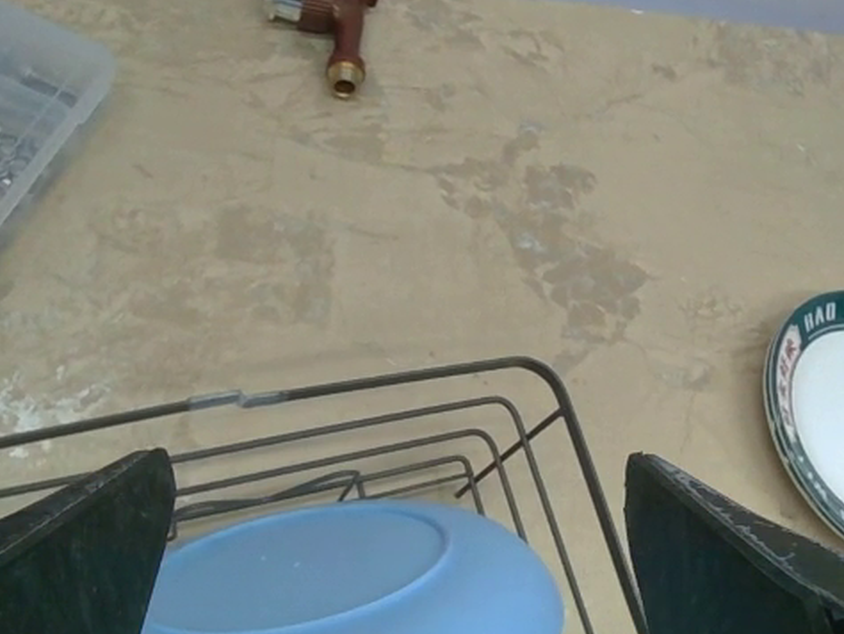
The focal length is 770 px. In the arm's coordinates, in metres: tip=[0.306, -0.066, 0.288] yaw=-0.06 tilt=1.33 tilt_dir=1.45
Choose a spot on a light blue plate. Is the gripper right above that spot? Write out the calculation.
Light blue plate: at (330, 624)
Going straight down, the gripper lands at: (306, 587)
Gap right in the picture ≈ 0.007 m
Gap up in the picture ≈ -0.015 m
Picture right, in the arm's axes = (cos(yaw), sin(yaw)) = (cos(-0.06), sin(-0.06)) = (0.998, -0.060)
Picture up, in the arm's axes = (-sin(yaw), cos(yaw)) = (0.060, 0.998)
Move = gap right * picture right + gap up * picture up = 0.007 * (0.998, -0.060) + (-0.015) * (0.060, 0.998) = (0.006, -0.015) m
New position = tip + move = (0.306, -0.066) + (0.006, -0.015) = (0.312, -0.081) m
Distance to move = sqrt(0.006^2 + (-0.015)^2) = 0.016 m
Lined up (within 0.02 m)? 0.016 < 0.02, so yes
